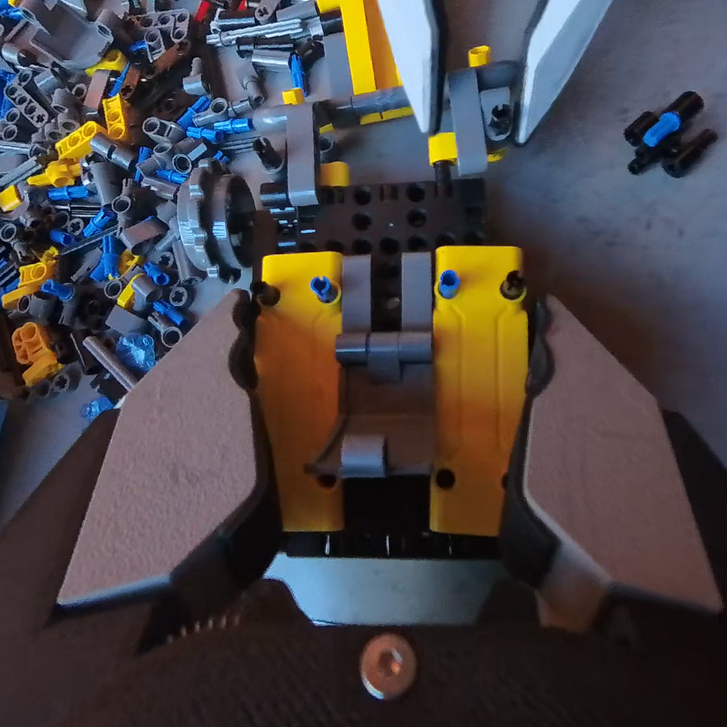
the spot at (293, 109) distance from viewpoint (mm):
141
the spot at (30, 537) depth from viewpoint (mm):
71
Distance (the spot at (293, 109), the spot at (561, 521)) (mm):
134
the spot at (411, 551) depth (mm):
120
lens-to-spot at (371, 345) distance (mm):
117
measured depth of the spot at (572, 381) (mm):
92
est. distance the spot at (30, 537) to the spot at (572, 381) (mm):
94
